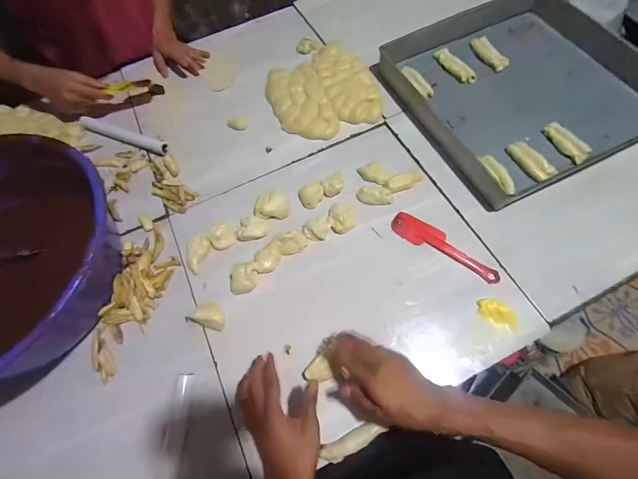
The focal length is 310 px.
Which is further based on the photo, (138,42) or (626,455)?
(138,42)

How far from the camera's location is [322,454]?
1.395 feet

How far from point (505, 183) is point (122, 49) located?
3.071 feet

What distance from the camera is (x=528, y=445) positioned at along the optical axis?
0.325m

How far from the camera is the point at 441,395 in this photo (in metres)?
0.368

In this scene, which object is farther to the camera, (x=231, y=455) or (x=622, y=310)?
(x=622, y=310)

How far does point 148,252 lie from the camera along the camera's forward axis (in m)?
0.572

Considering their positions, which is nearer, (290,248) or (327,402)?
(327,402)

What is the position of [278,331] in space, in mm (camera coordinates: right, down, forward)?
(-64, 145, 495)

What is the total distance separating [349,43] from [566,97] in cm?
57.1

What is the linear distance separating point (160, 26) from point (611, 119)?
1.085 m

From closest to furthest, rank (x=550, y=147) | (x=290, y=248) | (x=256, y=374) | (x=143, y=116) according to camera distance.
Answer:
1. (x=256, y=374)
2. (x=290, y=248)
3. (x=550, y=147)
4. (x=143, y=116)

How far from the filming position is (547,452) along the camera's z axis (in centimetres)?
31.6

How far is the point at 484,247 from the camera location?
550 millimetres

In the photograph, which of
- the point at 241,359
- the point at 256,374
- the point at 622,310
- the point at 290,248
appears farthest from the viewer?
the point at 622,310

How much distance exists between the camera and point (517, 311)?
1.615ft

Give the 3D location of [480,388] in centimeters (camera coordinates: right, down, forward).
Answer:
(56.2, 51.7, 109.3)

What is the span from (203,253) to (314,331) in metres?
0.245

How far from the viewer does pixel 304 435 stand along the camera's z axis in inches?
14.57

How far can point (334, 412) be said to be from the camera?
448 millimetres

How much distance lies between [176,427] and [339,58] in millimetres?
818

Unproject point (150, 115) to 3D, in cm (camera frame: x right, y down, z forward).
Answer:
(-40.9, -30.1, 76.0)
